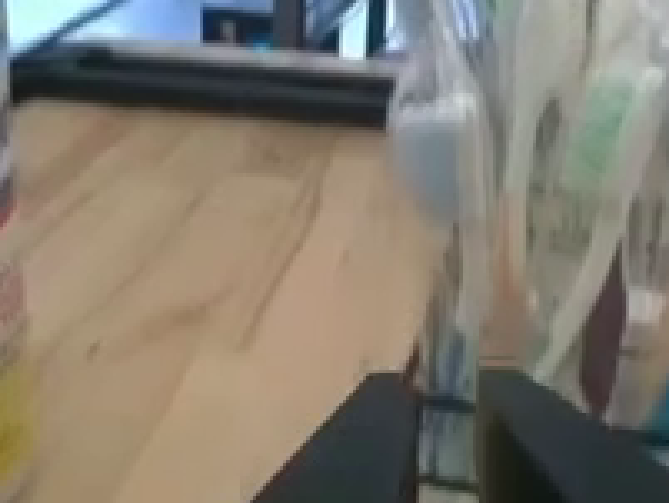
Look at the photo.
(1) Work out how far the spot at <168, 224> is from the camera's viewpoint. [millimeters] Tell me briefly.
Solution: Somewhere near 599 millimetres.
(2) Which is nearer in depth, the spot at <198, 214> or the spot at <247, 368>? Tell me briefly.
Solution: The spot at <247, 368>, by the look of it.
(3) Could you figure out which of the spot at <188, 338> and the spot at <597, 304> is farther away? Answer in a sentence.
Solution: The spot at <188, 338> is the more distant one.
(4) Please tell me the depth of the spot at <570, 248> as seen from the camera. [millimeters] Tell me briefly.
Solution: About 247 millimetres.
(5) Guess how far the spot at <221, 294> is from the lens. [millimeters] Tell me briefly.
Solution: Approximately 526 millimetres.
(6) How far off is the spot at <168, 224> from the spot at <188, 338>, in millimeters? Tell me briefly.
Solution: roughly 126 millimetres
